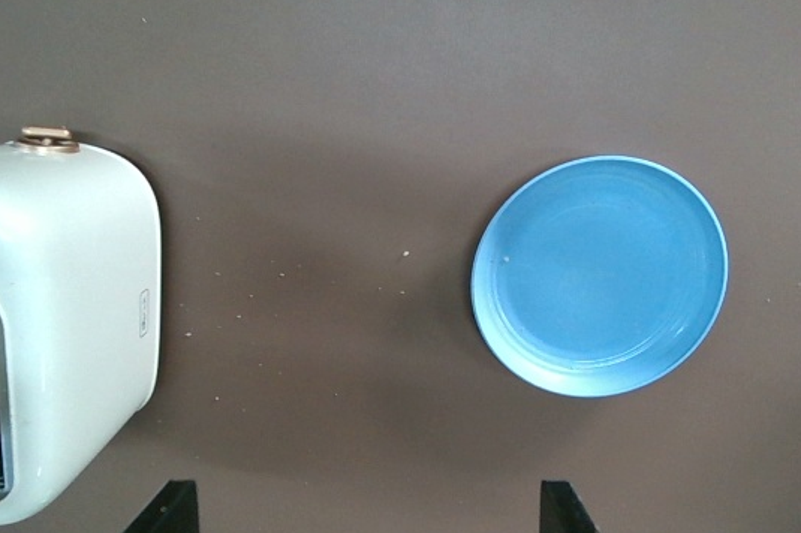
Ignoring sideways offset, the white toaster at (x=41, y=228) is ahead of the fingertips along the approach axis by 15.8cm.
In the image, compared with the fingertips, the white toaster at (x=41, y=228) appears higher.
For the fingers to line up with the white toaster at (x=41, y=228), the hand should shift 19.1cm to the left.
